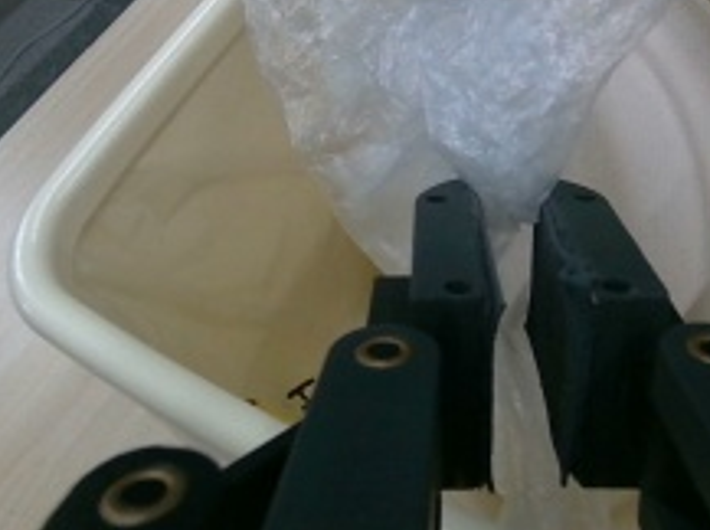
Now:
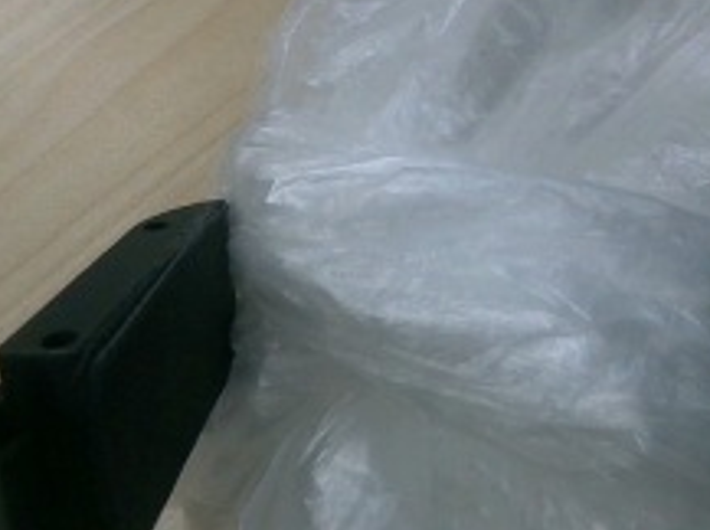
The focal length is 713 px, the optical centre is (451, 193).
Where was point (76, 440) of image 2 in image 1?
on the gripper
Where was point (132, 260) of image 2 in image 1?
on the gripper
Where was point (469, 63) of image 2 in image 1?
out of view
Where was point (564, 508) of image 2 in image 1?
out of view
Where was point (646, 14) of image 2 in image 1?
out of view
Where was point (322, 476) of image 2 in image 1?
out of view
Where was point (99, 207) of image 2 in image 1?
out of view
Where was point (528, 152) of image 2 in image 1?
out of view
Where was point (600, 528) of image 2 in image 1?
out of view
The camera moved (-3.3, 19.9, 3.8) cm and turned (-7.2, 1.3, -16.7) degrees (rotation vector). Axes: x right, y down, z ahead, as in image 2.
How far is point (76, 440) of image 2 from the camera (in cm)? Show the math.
Match in image 1: it moves with the camera, so can't triangulate
Depth by eye ≈ 6.5 cm
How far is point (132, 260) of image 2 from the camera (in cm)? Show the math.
Match in image 1: it moves with the camera, so can't triangulate
Depth by eye ≈ 8.2 cm
